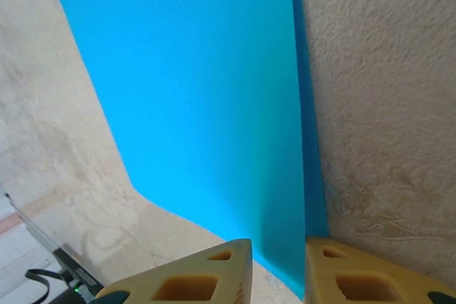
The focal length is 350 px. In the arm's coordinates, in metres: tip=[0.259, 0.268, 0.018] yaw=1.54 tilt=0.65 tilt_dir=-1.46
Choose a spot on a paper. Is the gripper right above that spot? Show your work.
Paper: pixel (190, 60)
Going straight down, the gripper lands at: (289, 240)
Error right in the image ≈ -0.032 m
Error up in the image ≈ 0.046 m
Image right, in the arm's axes = (cos(yaw), sin(yaw)) = (cos(1.54), sin(1.54)) = (0.031, 1.000)
Image up, in the arm's axes = (-sin(yaw), cos(yaw)) = (-1.000, 0.031)
Move = error right * image right + error up * image up = -0.032 * (0.031, 1.000) + 0.046 * (-1.000, 0.031) = (-0.047, -0.031) m
New position = tip + move = (0.259, 0.268) + (-0.047, -0.031) = (0.212, 0.237) m
Length of the move = sqrt((-0.047)^2 + (-0.031)^2) = 0.056 m
Lined up (within 0.02 m)? 0.056 >= 0.02, so no
